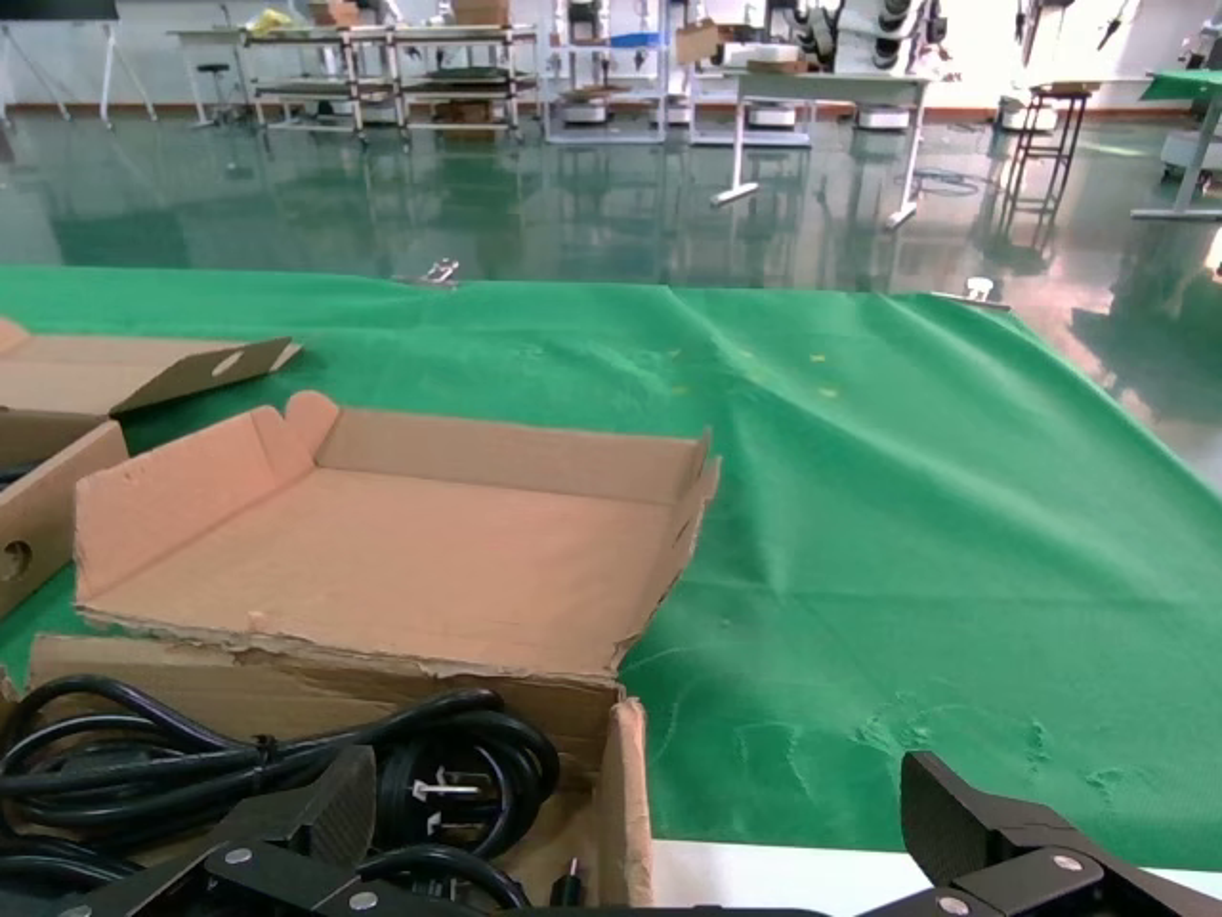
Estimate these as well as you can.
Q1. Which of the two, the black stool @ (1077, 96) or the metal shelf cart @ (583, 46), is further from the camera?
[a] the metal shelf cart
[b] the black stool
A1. a

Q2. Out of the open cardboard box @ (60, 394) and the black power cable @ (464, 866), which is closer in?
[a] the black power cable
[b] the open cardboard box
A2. a

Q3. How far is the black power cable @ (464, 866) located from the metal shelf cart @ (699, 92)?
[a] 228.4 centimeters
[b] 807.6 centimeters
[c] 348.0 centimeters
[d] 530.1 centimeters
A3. d

